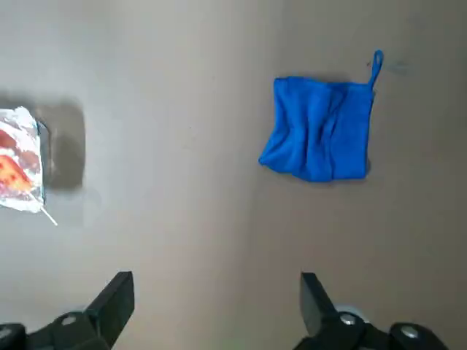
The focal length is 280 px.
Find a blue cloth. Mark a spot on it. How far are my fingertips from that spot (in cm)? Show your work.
Where the fingertips would meet: pixel (218, 275), depth: about 15.6 cm
Blue cloth: pixel (318, 140), depth: about 41.9 cm
Forward = object depth - fingertip depth = 41.9 - 15.6 = 26.3 cm
Right of the fingertips: about 13.3 cm
Down from the fingertips: about -10.8 cm
Straight-line distance = sqrt(forward^2 + right^2 + down^2) = sqrt(26.3^2 + 13.3^2 + (-10.8)^2) = 31.4 cm
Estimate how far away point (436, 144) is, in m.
0.431
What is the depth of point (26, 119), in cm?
40.4
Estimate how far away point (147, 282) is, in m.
0.515
